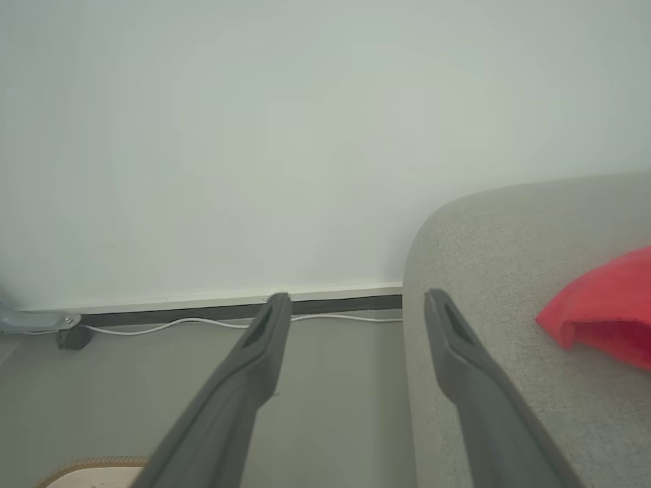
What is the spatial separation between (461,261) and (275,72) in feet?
1.177

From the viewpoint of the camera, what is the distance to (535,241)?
280mm

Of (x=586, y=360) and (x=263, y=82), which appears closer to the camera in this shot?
(x=586, y=360)

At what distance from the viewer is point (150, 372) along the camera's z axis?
70.7 centimetres

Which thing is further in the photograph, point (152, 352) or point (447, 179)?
point (152, 352)

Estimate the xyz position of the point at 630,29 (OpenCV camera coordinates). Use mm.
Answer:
(377, -268, 388)

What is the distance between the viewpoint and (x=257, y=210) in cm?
61.9

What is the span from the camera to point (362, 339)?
26.64 inches

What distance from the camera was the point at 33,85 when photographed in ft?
1.713

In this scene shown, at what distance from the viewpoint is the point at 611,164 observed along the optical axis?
19.39 inches

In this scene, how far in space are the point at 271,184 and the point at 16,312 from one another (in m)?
0.748

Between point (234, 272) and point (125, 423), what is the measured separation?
342mm

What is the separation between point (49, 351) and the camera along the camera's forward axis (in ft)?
2.681

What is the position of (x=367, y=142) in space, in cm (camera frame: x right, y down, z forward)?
(6.5, -15.5, 52.1)

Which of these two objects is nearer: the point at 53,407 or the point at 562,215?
the point at 562,215

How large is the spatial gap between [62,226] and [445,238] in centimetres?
72.4

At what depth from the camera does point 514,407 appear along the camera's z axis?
0.063 metres

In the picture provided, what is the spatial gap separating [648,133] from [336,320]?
629 millimetres

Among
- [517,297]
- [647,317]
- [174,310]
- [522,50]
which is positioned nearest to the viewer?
[647,317]

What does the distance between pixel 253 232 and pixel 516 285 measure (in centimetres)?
49.4

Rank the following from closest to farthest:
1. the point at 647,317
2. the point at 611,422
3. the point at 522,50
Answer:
the point at 647,317 < the point at 611,422 < the point at 522,50

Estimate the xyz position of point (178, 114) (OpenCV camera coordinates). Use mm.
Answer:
(-217, -192, 527)

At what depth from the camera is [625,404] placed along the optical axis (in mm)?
154
